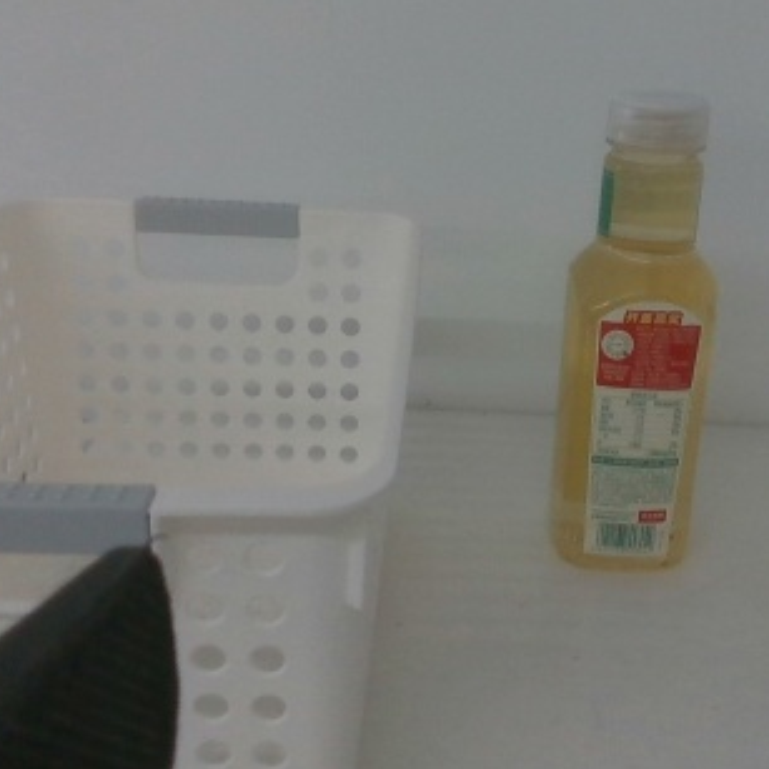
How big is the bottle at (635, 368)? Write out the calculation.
Real size ≈ 20.3 cm
Endpoints: (621, 566), (656, 94)
Size in pixels = √((656 - 621)² + (566 - 94)²) = 473 px
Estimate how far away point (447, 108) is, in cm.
58.9
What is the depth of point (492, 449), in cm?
61.1
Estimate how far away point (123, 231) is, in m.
0.501
